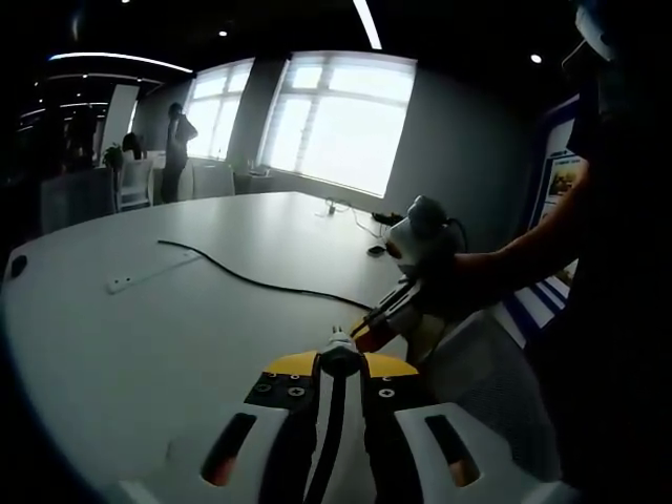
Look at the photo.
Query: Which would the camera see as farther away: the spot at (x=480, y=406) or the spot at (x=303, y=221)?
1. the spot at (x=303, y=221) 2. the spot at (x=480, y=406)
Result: 1
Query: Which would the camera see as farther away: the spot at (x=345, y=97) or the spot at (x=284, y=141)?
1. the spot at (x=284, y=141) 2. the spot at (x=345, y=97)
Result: 1
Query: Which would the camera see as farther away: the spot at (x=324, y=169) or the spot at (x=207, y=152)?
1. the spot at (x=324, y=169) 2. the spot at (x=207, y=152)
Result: 2
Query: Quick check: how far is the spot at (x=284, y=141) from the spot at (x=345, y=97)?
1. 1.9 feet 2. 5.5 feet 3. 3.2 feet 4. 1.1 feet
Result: 3
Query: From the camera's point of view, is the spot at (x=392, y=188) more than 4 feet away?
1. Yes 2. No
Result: 1
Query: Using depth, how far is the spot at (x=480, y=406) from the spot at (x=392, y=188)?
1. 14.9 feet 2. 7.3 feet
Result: 2
